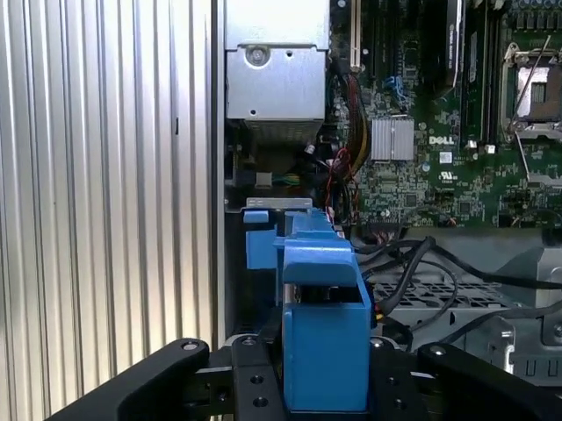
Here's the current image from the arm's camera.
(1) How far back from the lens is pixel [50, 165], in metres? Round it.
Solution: 0.38 metres
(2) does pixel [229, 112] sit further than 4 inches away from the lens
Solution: yes
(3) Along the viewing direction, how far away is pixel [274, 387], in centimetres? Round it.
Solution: 9 centimetres
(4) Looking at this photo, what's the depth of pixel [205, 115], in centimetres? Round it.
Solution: 38 centimetres
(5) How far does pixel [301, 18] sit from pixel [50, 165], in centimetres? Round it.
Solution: 32 centimetres
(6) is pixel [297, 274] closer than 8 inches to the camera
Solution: yes
